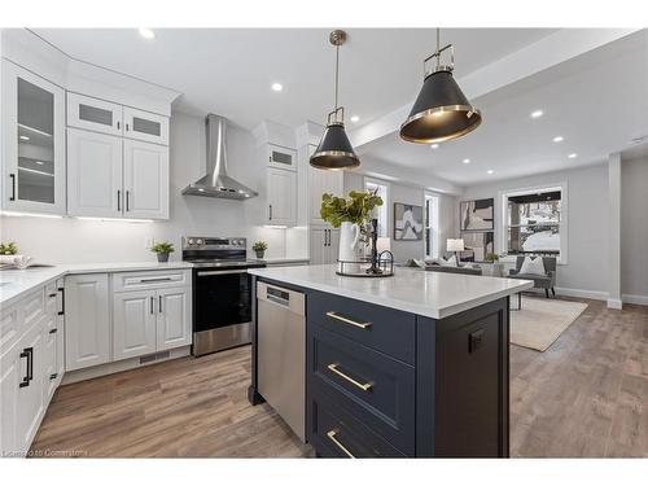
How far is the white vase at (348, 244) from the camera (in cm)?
175.4
